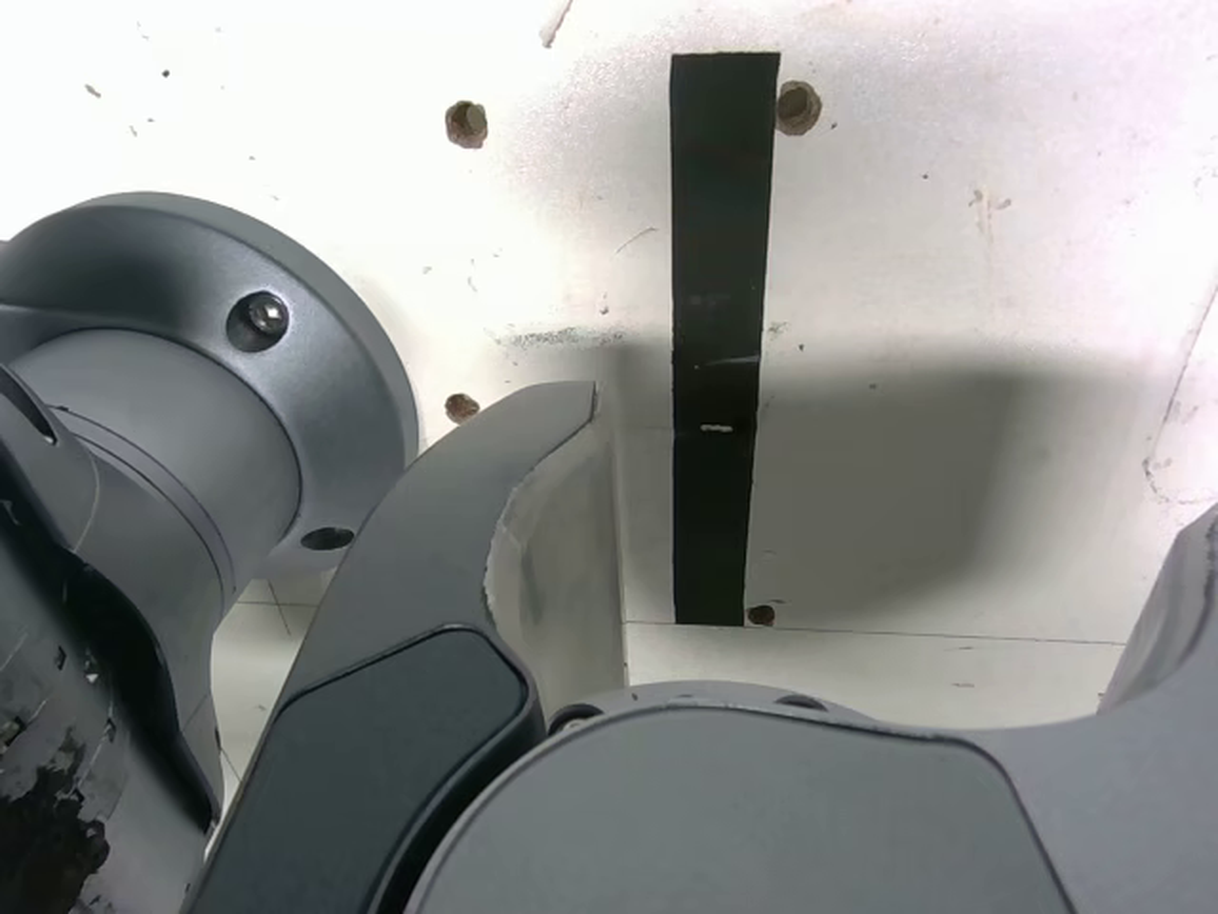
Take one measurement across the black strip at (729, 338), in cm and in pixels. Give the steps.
Actual span ≈ 2.0 cm
Edge pixels: (672, 338), (762, 338)
Span in the image = 762 − 672 = 90 px
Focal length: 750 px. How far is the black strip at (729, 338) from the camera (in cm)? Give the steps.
Depth = focal length × actual span / span in the image = 750 × 2.0 / 90 = 16.7 cm
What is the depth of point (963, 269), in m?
0.154
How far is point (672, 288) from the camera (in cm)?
16.2
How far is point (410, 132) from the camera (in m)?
0.149
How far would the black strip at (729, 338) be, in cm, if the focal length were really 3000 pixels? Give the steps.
Depth = focal length × actual span / span in the image = 3000 × 2.0 / 90 = 66.7 cm
